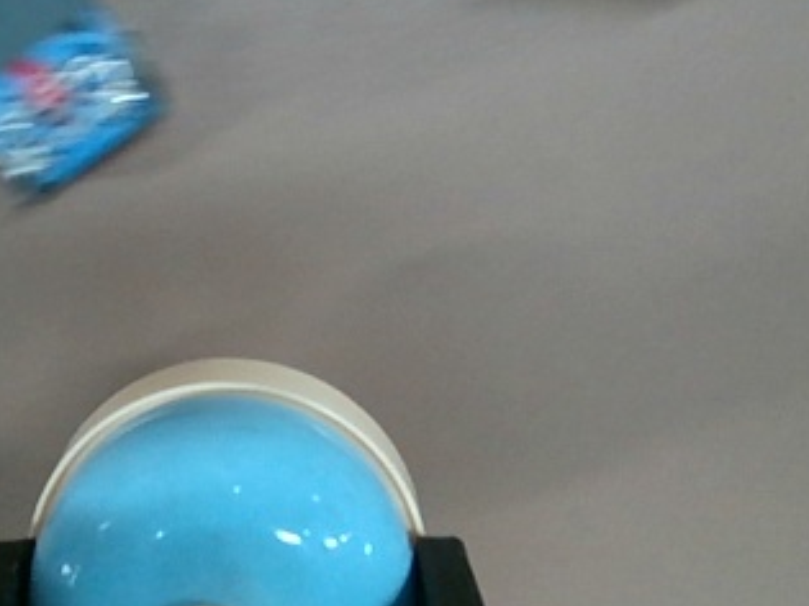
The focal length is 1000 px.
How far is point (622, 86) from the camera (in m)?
0.219
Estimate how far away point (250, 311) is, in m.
0.225
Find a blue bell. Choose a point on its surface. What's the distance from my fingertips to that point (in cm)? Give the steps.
Where the fingertips would meet: at (223, 581), depth ~ 16.4 cm
Blue bell: at (219, 589), depth ~ 12.6 cm
Ahead = object depth - fingertip depth = 12.6 - 16.4 = -3.8 cm
Right of the fingertips ~ 0.2 cm
Down from the fingertips ~ -1.3 cm
Straight-line distance = sqrt(ahead**2 + right**2 + down**2) = sqrt((-3.8)**2 + 0.2**2 + (-1.3)**2) = 4.0 cm
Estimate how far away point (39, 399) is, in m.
0.226
